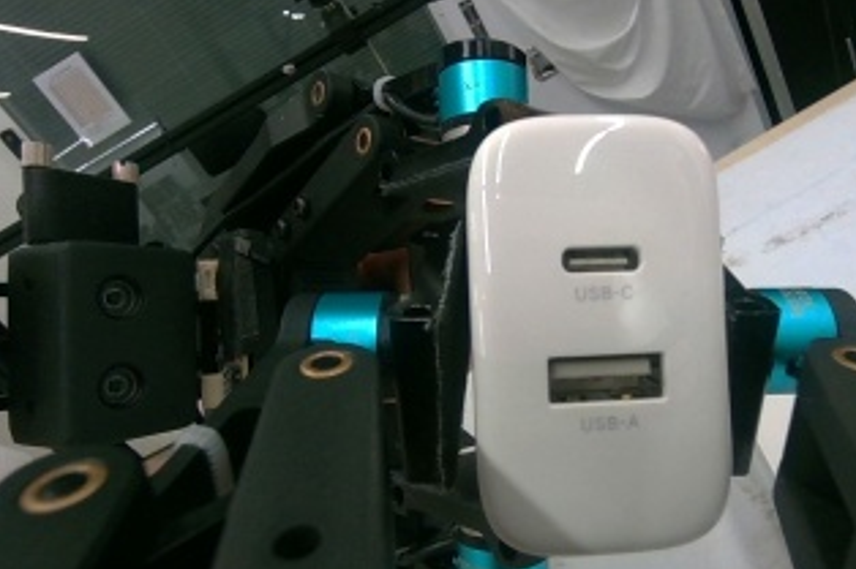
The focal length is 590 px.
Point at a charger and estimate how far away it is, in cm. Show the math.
Position in the image: (603, 341)
Edge pixels: (589, 114), (609, 552)
Apparent size = √((609 - 589)² + (552 - 114)²) = 438 px
Physical size ≈ 5.5 cm
Distance = focal length × physical size / apparent size = 590 × 5.5 / 438 = 7.4 cm
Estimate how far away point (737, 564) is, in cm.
24.6
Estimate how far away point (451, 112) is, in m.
0.10
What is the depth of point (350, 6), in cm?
129.9
